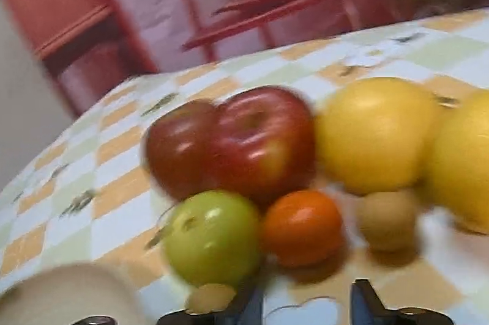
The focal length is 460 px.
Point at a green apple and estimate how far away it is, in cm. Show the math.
Position in the image: (213, 237)
Opposite edges: (210, 191), (210, 284)
Size in pixels = 284 - 191 = 93 px
Physical size ≈ 4.1 cm
Distance from the camera = focal length · physical size / size in pixels = 460 · 4.1 / 93 = 20.3 cm
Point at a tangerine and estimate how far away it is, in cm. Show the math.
Position in the image: (303, 228)
Opposite edges: (261, 236), (343, 223)
Size in pixels = √((343 - 261)² + (236 - 223)²) = 83 px
Physical size ≈ 3.6 cm
Distance from the camera = focal length · physical size / size in pixels = 460 · 3.6 / 83 = 20.0 cm
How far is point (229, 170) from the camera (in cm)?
21.5
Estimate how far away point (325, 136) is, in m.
0.208
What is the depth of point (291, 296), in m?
0.192
